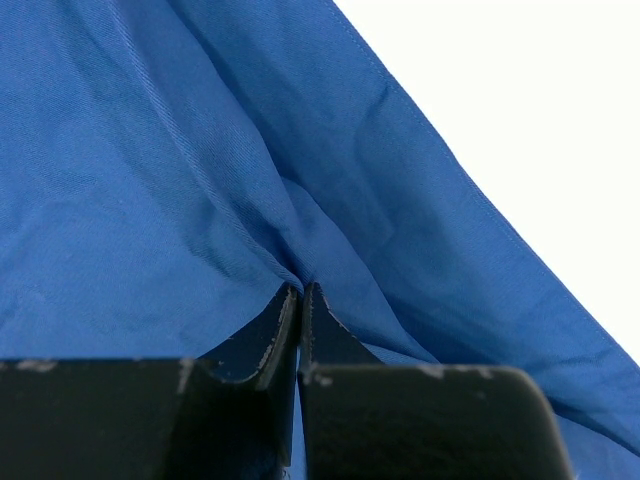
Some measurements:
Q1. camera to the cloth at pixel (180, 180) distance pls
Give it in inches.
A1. ~7 inches.

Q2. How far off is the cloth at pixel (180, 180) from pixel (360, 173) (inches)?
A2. ~3 inches.

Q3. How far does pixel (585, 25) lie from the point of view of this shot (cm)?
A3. ~16 centimetres.

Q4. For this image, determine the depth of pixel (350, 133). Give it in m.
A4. ~0.17 metres.

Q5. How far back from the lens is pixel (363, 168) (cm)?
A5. ~18 centimetres.

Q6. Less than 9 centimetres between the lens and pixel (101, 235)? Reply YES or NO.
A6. NO.

